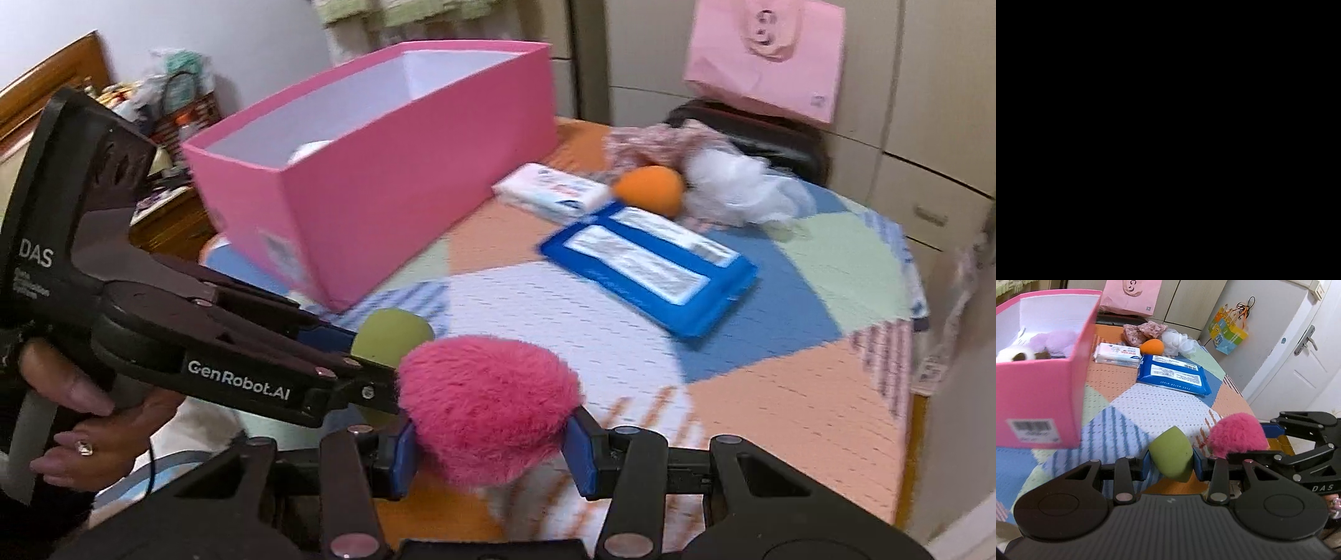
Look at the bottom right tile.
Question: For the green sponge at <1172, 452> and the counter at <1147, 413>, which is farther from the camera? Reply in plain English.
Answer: It's the counter.

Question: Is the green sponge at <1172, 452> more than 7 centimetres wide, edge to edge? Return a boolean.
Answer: false

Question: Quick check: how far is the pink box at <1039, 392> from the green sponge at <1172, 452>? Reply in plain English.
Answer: 11.0 centimetres

